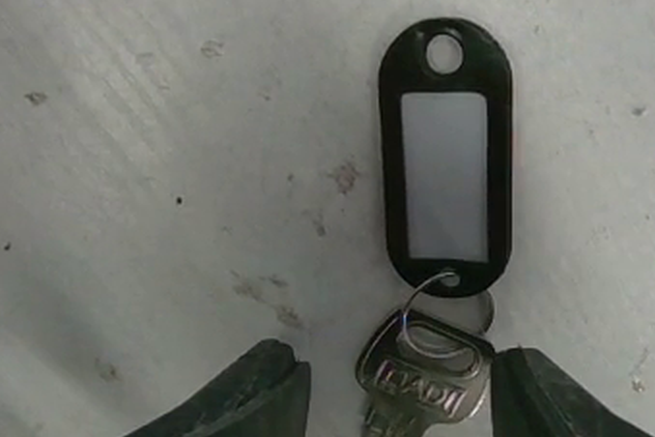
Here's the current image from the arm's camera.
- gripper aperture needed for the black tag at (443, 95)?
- approx. 2.2 cm
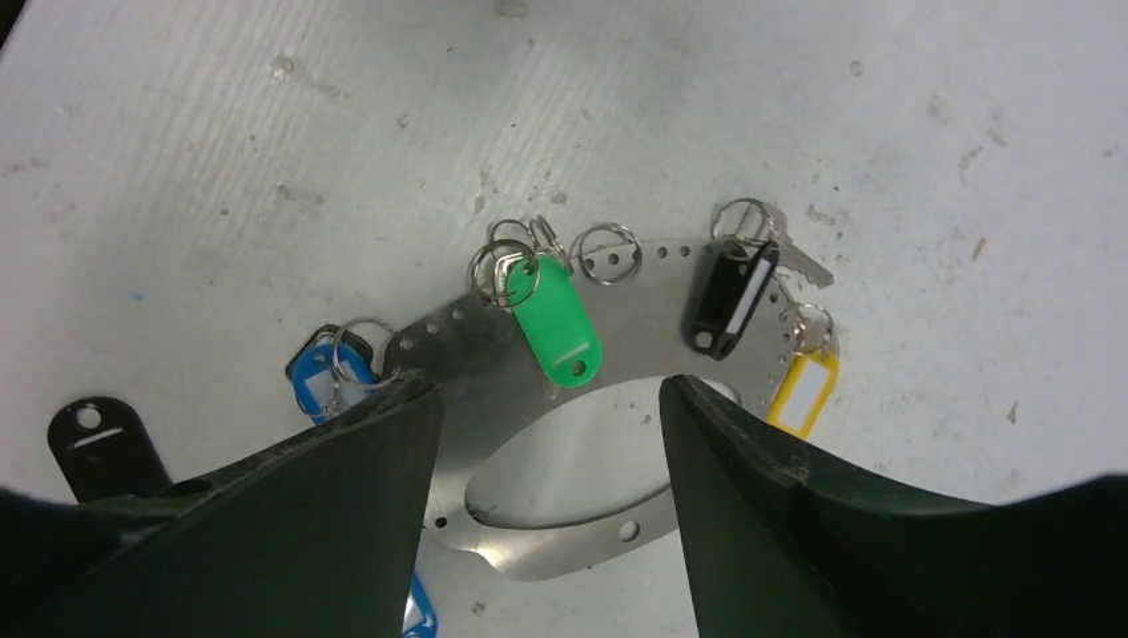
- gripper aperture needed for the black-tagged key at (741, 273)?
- approx. 2.0 cm
